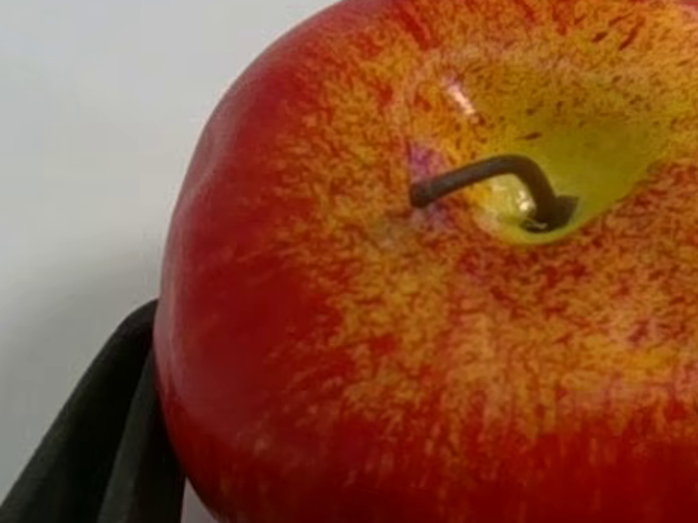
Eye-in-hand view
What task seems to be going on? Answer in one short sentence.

The gripper seems to be picking up or handling an apple.

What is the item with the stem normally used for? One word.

Eating

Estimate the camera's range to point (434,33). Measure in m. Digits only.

0.09

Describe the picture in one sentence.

A close-up of a shiny red and yellow apple with a curved brown stem, with a dark gripper finger at the lower left and a plain whitish surface behind.

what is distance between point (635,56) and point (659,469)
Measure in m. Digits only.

0.04

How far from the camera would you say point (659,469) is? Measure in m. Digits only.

0.07

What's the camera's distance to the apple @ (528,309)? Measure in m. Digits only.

0.07

